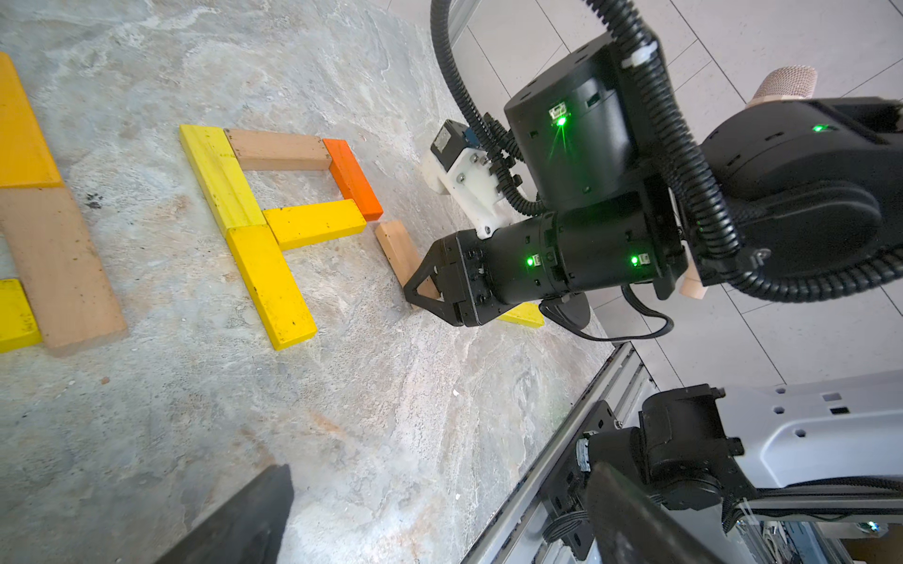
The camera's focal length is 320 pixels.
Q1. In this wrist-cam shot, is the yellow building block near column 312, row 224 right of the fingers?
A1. Nope

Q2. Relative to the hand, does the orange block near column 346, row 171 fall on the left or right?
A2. left

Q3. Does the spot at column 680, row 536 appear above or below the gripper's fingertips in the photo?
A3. Below

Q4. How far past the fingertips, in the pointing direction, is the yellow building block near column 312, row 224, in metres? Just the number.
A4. 0.209

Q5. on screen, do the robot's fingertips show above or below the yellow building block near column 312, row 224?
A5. Below

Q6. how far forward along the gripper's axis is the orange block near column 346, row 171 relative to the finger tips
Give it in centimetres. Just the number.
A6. 28.4

